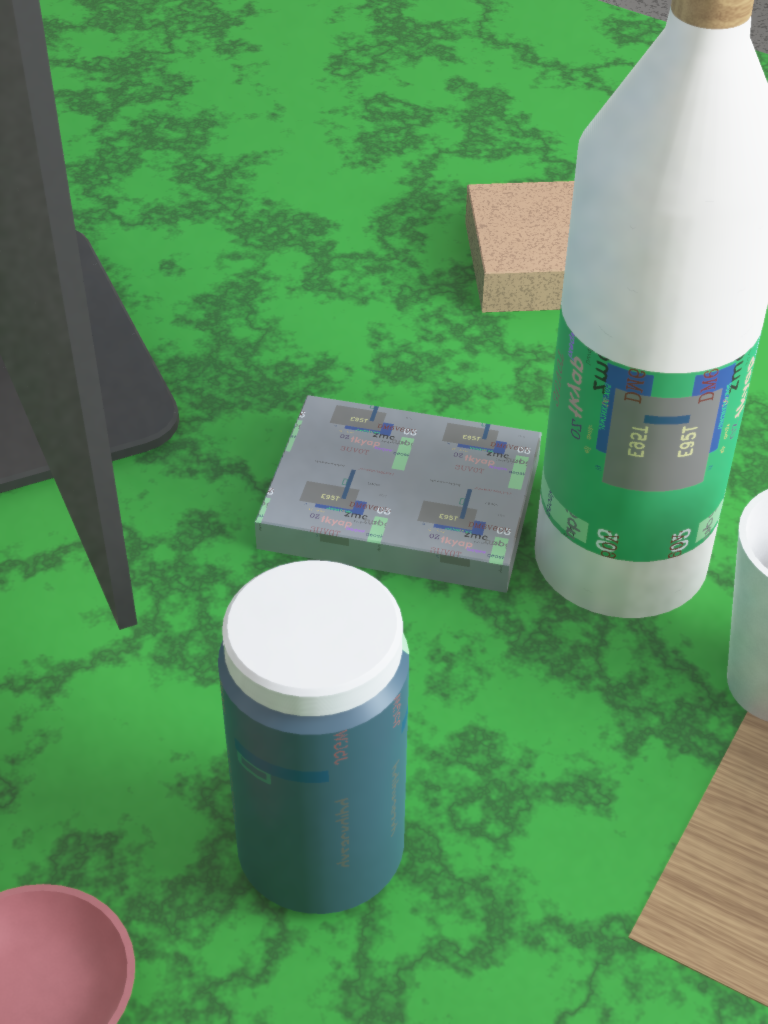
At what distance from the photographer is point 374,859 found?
0.625 m

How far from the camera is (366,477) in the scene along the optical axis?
2.629ft

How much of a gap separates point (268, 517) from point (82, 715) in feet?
0.450

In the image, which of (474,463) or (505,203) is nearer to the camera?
(474,463)

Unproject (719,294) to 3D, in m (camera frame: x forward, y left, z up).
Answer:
(0.627, -0.135, 0.088)

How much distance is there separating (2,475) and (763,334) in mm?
446

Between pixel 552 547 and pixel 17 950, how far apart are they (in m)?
0.310

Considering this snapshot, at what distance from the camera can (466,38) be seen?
3.854 ft

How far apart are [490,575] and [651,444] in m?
0.123

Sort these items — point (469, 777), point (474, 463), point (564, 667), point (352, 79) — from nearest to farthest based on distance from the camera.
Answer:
point (469, 777), point (564, 667), point (474, 463), point (352, 79)

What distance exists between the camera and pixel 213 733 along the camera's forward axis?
711 mm

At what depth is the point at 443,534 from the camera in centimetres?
77.3

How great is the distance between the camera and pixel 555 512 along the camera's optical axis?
74.5cm

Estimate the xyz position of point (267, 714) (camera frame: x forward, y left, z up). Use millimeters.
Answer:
(556, 42, -72)

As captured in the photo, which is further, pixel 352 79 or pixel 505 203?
pixel 352 79

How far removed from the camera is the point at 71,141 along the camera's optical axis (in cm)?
106.8

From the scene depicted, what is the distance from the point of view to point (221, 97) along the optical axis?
1.111 m

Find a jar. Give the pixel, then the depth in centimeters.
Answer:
[316, 733], 55.4 centimeters
